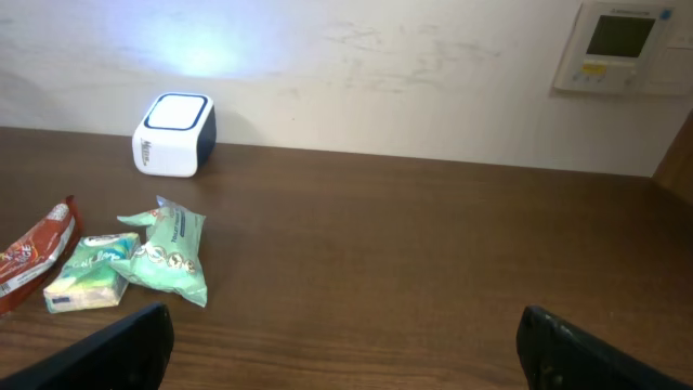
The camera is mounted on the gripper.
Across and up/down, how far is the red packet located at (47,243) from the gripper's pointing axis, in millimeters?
left: 274 mm / down: 103 mm

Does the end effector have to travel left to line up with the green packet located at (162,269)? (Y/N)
Y

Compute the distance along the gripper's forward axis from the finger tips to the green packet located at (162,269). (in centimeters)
approx. 17.0 cm

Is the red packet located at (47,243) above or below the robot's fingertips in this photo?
above

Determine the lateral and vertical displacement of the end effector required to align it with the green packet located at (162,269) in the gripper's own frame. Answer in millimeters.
left: 154 mm / down: 110 mm

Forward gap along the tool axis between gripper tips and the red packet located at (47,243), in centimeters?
approx. 19.9 cm

